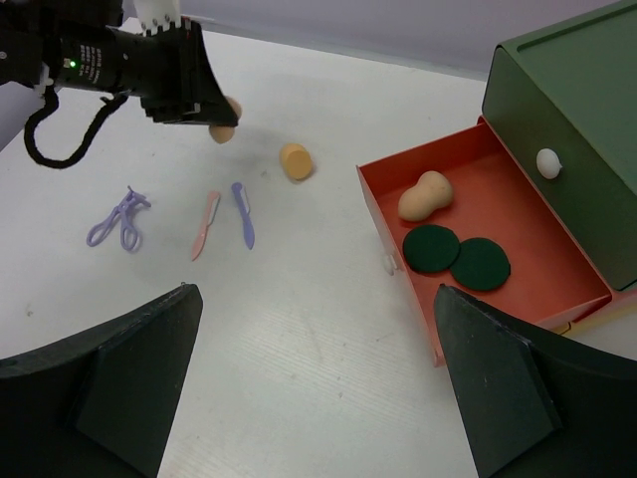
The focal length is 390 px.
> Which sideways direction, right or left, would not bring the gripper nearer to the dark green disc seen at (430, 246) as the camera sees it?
left
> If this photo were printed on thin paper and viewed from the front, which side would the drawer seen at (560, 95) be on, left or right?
right
